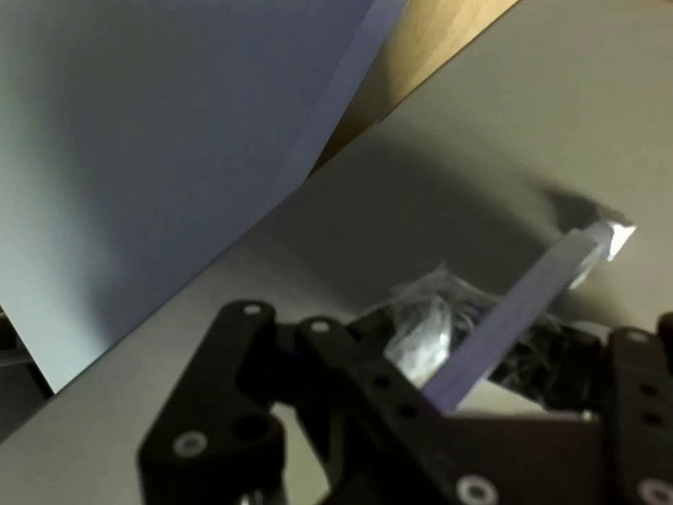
What is the true 3D distance from the spot at <220, 424> to the spot at <102, 49>? Report lengths in meters. -> 0.551
Tell me the distance between the camera and the spot at <214, 113>. Report lengths in meters. -> 0.456
From where the camera stands, is the spot at <327, 49> or the spot at <220, 424> closer? -> spot at <220, 424>
